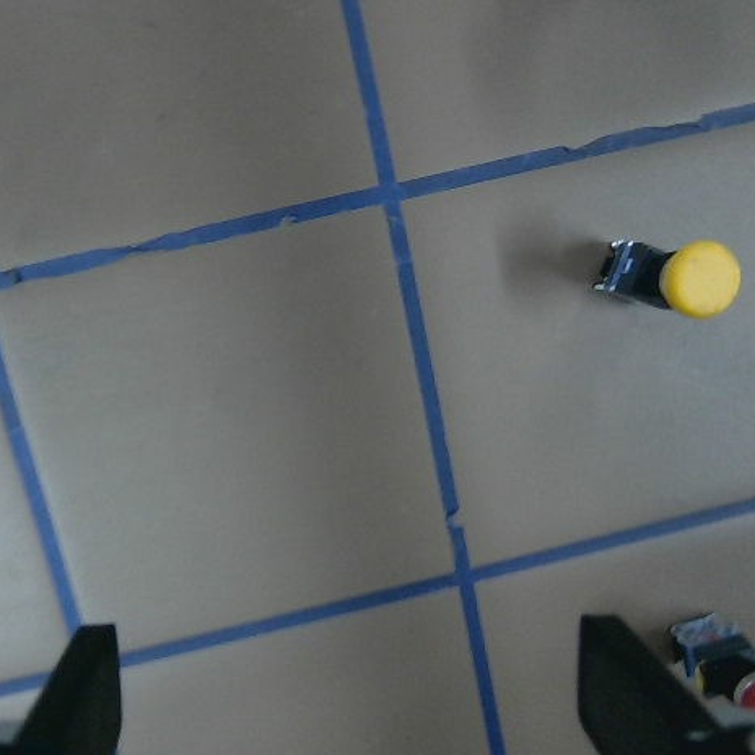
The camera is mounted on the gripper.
[INFO] fingertip centering move for the yellow button: Right by 18.9 cm, up by 7.8 cm.
[INFO] remaining stroke from the gripper tips to the yellow button: 21.9 cm.
